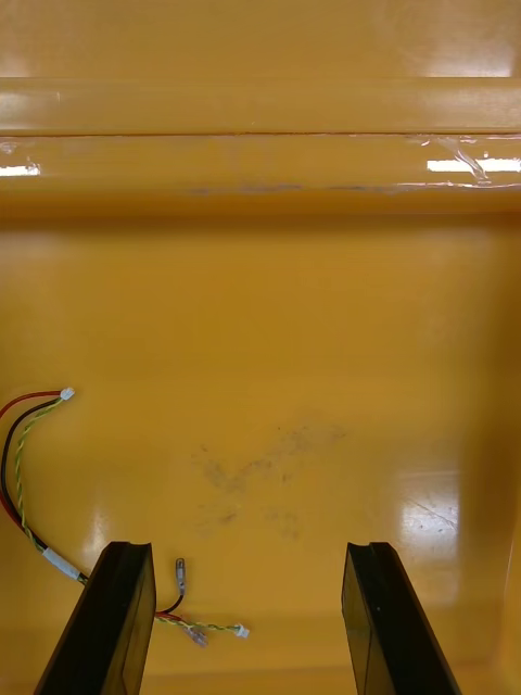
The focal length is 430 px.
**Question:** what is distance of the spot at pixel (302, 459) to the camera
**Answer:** 223 mm.

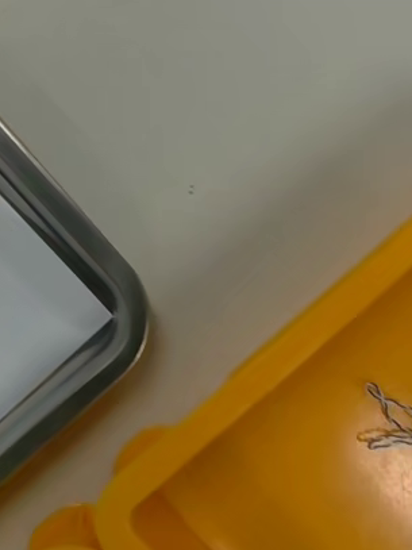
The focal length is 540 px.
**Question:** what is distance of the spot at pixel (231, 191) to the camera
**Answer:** 308 mm.

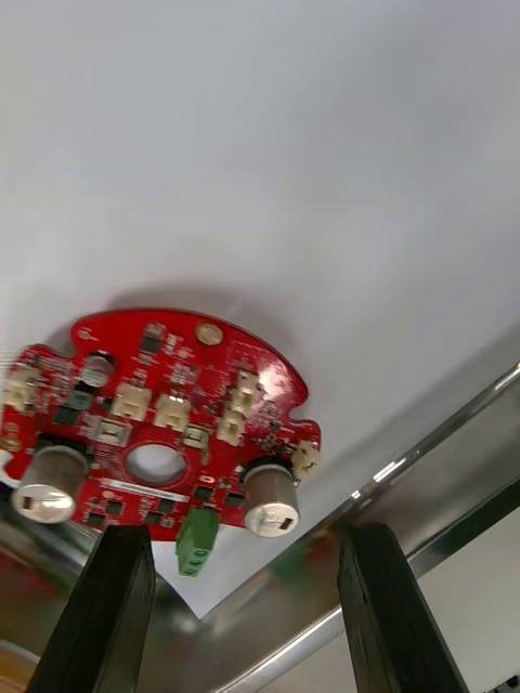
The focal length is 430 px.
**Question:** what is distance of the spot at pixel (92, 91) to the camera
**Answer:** 102 mm.

